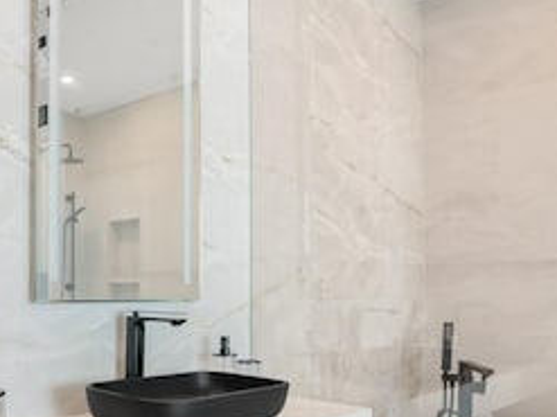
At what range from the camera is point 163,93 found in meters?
2.03

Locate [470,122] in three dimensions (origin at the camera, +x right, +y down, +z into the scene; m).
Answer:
(0.60, -0.27, 2.44)

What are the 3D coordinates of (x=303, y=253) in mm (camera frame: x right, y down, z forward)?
(70, 170, 2405)

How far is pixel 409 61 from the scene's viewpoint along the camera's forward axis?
8.46ft

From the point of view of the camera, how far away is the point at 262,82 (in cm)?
240

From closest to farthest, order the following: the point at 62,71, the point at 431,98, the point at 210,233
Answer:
the point at 62,71 < the point at 210,233 < the point at 431,98

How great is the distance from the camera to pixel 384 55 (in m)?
2.61

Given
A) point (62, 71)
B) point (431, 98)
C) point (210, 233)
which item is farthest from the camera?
point (431, 98)

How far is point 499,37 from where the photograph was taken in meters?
2.45

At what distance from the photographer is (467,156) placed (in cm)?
243

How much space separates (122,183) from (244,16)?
2.82 feet

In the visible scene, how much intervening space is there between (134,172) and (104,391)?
2.36 feet

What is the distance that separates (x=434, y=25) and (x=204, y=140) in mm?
949

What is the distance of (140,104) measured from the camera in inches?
76.9

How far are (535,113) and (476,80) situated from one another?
24 centimetres

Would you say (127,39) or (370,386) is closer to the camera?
(127,39)

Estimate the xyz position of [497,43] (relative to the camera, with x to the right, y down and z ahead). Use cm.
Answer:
(66, -52, 245)

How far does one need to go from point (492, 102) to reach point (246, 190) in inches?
32.8

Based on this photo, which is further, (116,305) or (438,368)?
(438,368)

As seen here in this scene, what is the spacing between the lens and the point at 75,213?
168 centimetres

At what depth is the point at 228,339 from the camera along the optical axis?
212 centimetres

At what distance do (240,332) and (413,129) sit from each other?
0.95m

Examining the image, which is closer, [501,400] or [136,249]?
[136,249]
